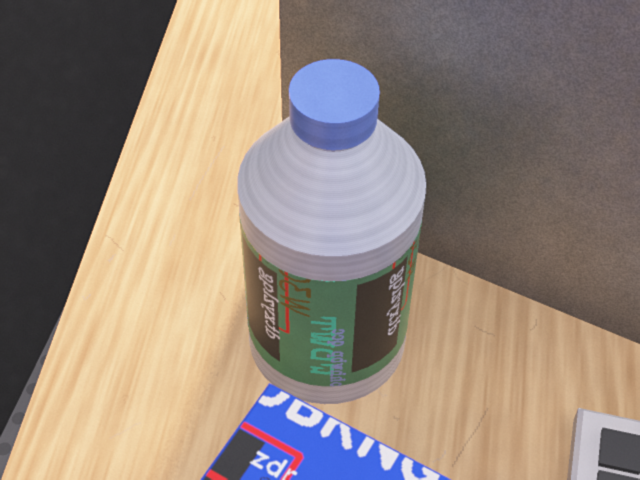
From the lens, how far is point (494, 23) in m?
0.383

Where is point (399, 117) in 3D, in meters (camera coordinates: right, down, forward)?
(0.033, -0.051, 0.442)

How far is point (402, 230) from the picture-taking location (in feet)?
1.238

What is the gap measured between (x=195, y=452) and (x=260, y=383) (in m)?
0.041

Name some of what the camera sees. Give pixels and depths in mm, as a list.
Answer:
- bottle (330, 238): 369 mm

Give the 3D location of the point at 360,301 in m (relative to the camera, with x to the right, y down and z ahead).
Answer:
(0.015, 0.023, 0.396)

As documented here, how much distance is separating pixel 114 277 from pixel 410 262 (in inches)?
6.17

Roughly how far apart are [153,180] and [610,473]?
255mm

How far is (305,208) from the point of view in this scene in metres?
0.367

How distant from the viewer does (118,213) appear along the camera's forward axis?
0.516m

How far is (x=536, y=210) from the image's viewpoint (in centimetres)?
44.3

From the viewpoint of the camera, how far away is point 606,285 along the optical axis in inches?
17.94

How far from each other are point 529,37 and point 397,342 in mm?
137

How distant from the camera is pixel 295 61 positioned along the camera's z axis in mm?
448

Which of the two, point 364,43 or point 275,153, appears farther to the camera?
point 364,43

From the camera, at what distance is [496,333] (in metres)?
0.476

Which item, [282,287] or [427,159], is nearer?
[282,287]

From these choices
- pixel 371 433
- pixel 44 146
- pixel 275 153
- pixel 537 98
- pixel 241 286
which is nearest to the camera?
pixel 275 153
